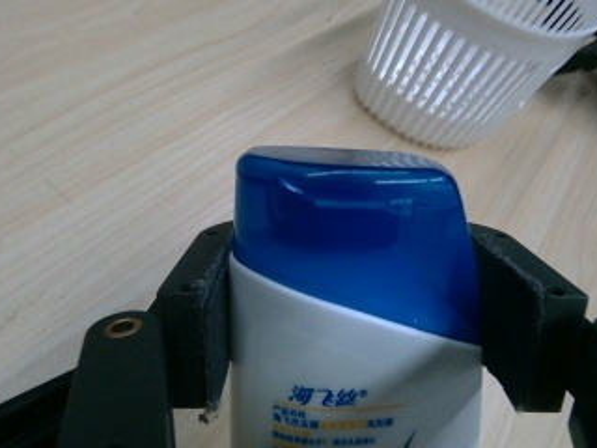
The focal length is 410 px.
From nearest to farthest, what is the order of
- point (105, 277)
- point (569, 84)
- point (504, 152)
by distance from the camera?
1. point (105, 277)
2. point (504, 152)
3. point (569, 84)

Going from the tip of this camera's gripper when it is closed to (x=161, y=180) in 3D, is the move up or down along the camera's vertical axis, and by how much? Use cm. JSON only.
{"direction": "up", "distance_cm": 3.0}

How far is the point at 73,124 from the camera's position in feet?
0.745

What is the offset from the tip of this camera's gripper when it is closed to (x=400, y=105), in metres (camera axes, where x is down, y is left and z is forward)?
(-0.084, -0.052, 0.151)

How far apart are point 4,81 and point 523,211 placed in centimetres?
33.4

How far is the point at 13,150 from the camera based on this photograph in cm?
21.1

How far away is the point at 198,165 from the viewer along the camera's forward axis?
0.233 m

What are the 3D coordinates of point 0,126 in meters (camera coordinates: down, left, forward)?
(-0.051, 0.156, 0.216)

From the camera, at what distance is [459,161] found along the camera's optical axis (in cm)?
28.7

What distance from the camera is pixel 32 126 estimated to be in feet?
0.723

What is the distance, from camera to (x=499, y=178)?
0.948 feet

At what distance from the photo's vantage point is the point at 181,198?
22.0 cm

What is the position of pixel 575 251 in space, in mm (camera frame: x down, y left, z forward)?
(19, -193, 271)

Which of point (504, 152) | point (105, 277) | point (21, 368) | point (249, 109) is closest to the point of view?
point (21, 368)

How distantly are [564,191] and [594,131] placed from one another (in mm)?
101

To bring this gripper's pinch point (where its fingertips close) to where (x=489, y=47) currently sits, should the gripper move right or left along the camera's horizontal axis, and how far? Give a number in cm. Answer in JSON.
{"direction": "right", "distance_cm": 8.7}

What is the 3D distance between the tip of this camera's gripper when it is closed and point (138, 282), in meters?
0.122

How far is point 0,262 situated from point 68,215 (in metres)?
0.034

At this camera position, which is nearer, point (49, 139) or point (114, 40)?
point (49, 139)

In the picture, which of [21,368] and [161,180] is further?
[161,180]

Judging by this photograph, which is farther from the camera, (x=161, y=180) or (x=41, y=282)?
(x=161, y=180)

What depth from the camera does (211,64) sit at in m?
0.277

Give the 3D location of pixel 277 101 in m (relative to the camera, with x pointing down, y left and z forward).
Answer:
(-0.083, 0.014, 0.274)

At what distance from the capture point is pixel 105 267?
0.629 feet

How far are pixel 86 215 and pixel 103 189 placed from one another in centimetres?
1.7

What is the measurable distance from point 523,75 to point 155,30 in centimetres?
23.8

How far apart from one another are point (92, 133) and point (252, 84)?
4.19 inches
